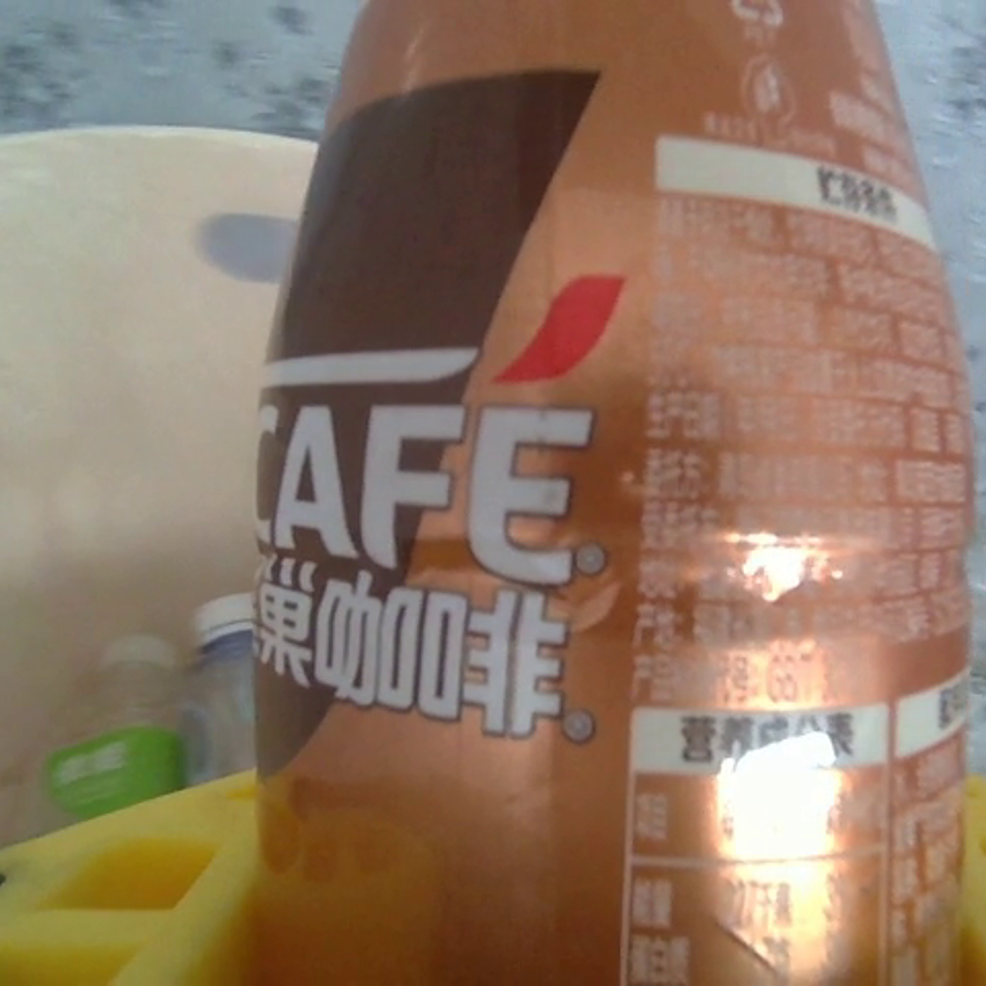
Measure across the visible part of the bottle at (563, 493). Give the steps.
Real span ~ 6.0 cm
Edges: (257, 493), (972, 493)
Apparent span = 972 - 257 = 715 px
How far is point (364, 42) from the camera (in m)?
0.069
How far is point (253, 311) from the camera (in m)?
0.279
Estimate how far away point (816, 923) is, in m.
0.052
